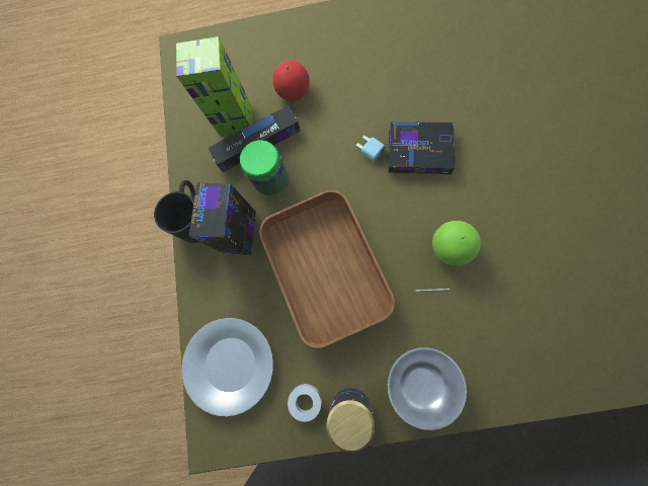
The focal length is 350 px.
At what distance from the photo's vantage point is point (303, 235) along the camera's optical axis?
28.22 inches

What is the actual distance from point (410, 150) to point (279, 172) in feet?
0.876

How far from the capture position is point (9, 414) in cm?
155.5

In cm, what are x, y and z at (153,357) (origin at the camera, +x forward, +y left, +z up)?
(155.6, 75.7, -51.0)

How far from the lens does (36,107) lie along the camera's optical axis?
1.895 metres

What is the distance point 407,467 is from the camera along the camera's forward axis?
2.813 feet

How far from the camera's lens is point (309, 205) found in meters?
0.707

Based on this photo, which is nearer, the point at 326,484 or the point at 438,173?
the point at 438,173

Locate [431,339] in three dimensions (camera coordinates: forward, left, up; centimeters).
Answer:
(65.6, -20.2, -18.1)

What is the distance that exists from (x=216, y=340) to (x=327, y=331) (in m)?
0.218

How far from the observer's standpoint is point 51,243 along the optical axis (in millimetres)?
1716

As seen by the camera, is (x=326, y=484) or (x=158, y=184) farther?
(x=158, y=184)

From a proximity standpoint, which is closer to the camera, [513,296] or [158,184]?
[513,296]

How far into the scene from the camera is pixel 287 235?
2.361 feet

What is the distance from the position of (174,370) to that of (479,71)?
1.566 metres

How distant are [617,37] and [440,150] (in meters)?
0.475

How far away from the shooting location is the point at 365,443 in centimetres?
52.8
